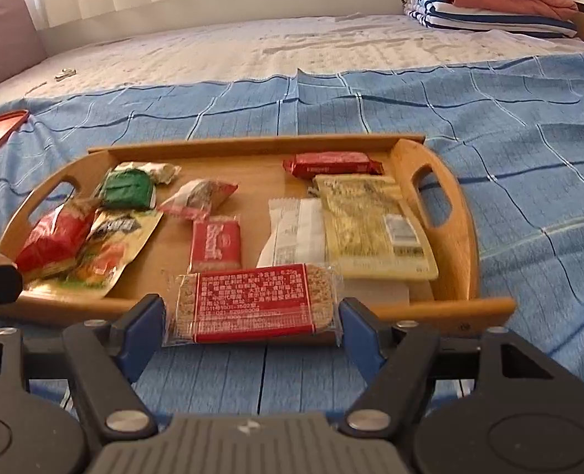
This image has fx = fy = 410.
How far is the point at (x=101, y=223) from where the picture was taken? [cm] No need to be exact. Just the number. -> 33
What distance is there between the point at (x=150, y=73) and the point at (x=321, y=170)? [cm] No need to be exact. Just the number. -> 66
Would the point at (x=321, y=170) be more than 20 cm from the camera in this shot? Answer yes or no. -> yes
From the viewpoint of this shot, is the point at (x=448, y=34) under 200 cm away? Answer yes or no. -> yes
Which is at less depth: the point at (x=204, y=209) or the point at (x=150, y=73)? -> point at (x=204, y=209)
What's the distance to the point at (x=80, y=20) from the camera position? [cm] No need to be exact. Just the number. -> 138
